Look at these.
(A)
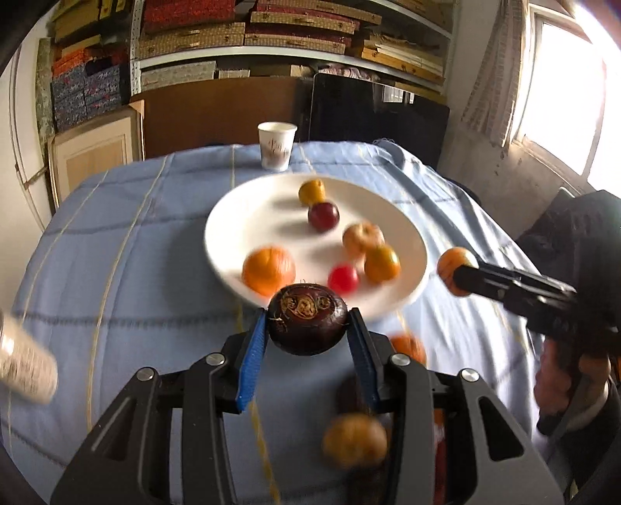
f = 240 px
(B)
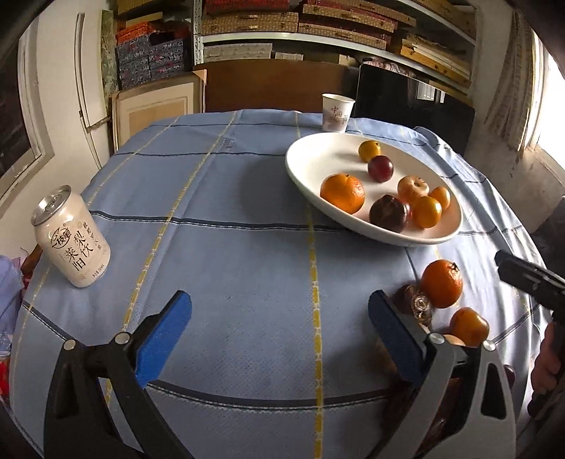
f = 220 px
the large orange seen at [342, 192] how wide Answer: I'd put it at 5 cm.
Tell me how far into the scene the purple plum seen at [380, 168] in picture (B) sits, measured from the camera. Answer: Its depth is about 27 cm.
